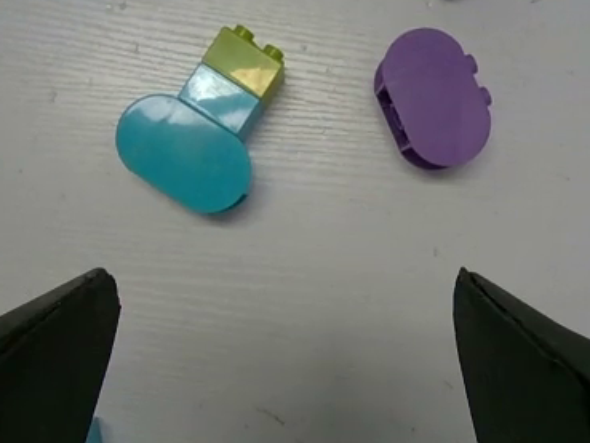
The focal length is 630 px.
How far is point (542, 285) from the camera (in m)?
0.311
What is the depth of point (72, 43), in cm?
30.4
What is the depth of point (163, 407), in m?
0.306
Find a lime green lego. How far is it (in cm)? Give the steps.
Position in the image: (234, 55)
Opposite edges: (216, 40), (282, 82)
Size in pixels = sqrt((282 - 216)**2 + (82 - 40)**2) = 78 px
Actual size ~ 3.4 cm
Depth = focal length * actual size / size in pixels = 630 * 3.4 / 78 = 27.5 cm
